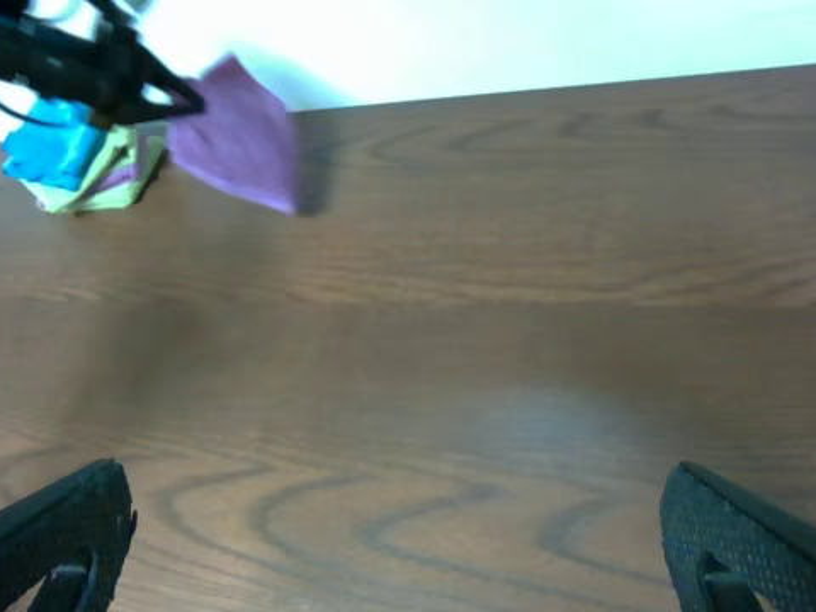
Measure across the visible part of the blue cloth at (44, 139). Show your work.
Physical span: about 12.3 cm
Edge pixels: (12, 132), (98, 152)
Apparent span = sqrt((98 - 12)^2 + (152 - 132)^2) = 88 px
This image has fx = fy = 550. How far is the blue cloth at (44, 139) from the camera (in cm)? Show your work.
Depth = focal length * physical span / apparent span = 550 * 12.3 / 88 = 76.9 cm
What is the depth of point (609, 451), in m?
0.428
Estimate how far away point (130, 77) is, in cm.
48.4
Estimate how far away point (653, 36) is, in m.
0.669
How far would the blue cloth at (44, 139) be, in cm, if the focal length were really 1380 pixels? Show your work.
Depth = focal length * physical span / apparent span = 1380 * 12.3 / 88 = 192.9 cm
